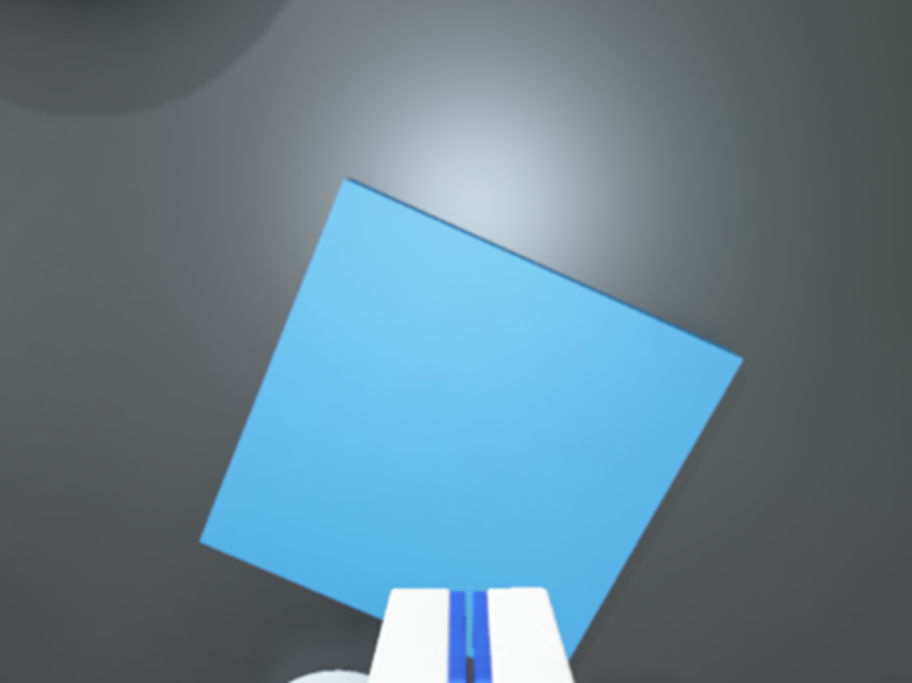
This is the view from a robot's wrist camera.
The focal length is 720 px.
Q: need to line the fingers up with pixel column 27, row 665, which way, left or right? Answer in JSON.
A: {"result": "left"}
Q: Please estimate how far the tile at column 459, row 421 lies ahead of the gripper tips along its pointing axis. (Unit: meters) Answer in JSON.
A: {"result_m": 0.07}
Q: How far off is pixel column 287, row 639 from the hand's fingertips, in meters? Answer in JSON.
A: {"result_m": 0.11}
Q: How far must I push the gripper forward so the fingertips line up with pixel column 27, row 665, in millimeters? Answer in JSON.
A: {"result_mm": 81}
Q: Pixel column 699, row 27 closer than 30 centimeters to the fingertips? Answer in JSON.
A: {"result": true}
